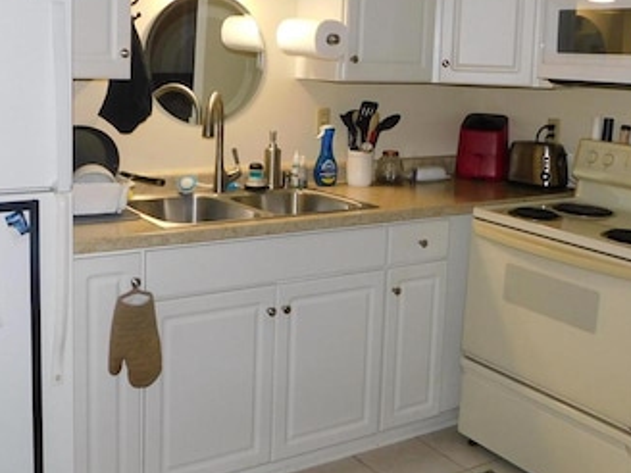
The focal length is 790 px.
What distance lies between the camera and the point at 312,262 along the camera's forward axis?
2712mm

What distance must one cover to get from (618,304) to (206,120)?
1.61 meters

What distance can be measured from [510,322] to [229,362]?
1029 millimetres

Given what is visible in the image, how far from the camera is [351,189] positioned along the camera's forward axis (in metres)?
3.28

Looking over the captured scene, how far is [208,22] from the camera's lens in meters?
3.05

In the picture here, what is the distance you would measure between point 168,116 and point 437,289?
1226 mm

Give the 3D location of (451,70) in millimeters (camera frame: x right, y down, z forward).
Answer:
(566, -697, 3271)

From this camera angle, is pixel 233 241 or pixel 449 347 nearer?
pixel 233 241

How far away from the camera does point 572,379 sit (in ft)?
8.91

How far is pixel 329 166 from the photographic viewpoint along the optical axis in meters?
3.29

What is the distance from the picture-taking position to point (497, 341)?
298cm

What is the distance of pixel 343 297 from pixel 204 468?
729mm

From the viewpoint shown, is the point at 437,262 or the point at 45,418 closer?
the point at 45,418

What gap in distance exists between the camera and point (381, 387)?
3.02m

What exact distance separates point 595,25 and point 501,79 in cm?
44

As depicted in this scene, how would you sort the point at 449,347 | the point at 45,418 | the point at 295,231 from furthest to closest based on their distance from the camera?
the point at 449,347 > the point at 295,231 > the point at 45,418

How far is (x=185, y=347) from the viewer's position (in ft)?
8.28

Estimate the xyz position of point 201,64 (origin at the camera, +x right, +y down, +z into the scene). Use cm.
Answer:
(-45, -68, 306)

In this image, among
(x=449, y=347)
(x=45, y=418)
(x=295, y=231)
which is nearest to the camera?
(x=45, y=418)

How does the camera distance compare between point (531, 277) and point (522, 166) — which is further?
point (522, 166)

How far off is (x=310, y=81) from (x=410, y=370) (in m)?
1.25

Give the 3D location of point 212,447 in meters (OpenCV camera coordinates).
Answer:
(-0.34, 0.69, 2.67)

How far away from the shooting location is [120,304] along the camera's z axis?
230cm
